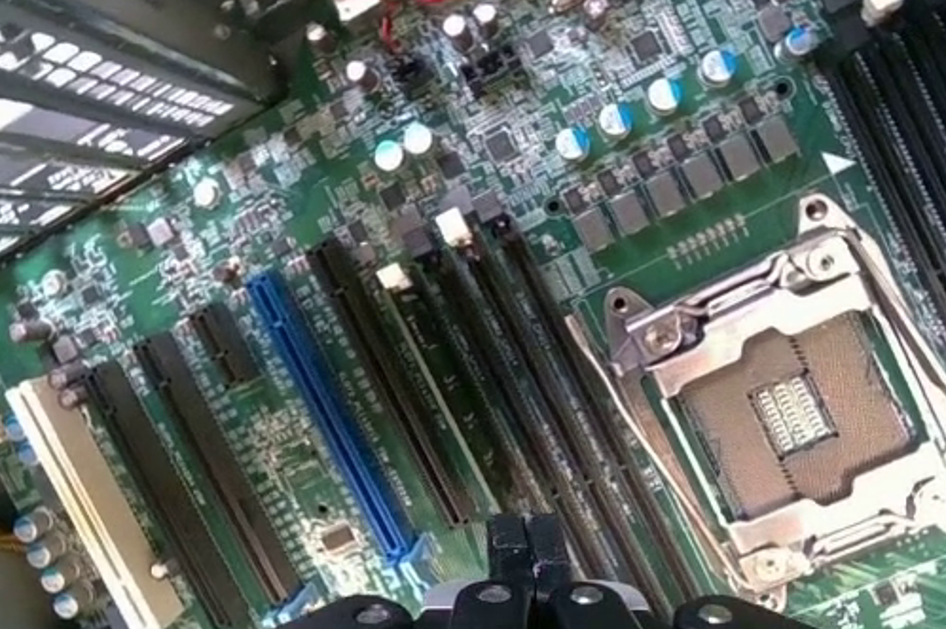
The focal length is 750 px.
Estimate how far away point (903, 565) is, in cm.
20.2
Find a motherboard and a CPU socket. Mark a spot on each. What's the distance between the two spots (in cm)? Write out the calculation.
Motherboard: pixel (679, 249), depth: about 20.2 cm
CPU socket: pixel (814, 415), depth: about 20.1 cm
Offset across the image: about 5.8 cm
Depth offset = 20.2 - 20.1 = 0.1 cm
Distance = sqrt(offset across the image^2 + depth offset^2) = sqrt(5.8^2 + 0.1^2) = 5.8 cm
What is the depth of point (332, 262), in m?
0.207
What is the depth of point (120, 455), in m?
0.223
